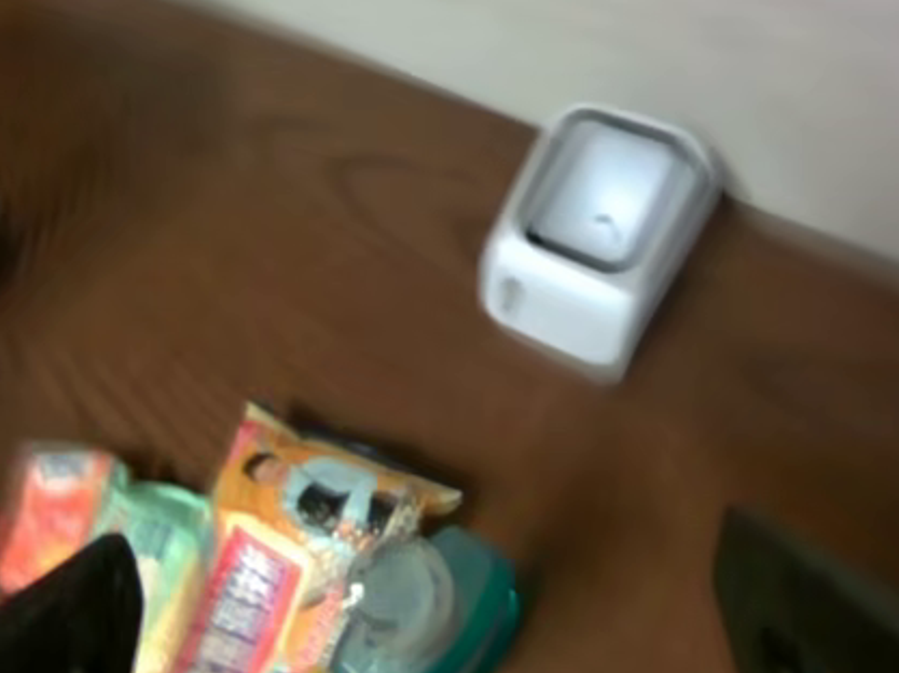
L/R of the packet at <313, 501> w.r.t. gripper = left
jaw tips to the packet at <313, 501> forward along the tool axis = 0.192 m
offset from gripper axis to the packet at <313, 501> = left 0.044 m / down 0.142 m
